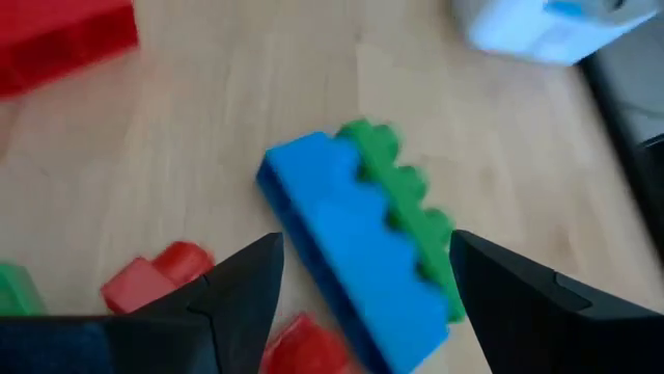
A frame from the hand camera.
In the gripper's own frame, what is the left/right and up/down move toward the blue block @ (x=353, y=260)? 0.2 centimetres left, 3.4 centimetres down.
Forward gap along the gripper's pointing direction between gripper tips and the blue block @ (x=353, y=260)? 4.6 centimetres forward.
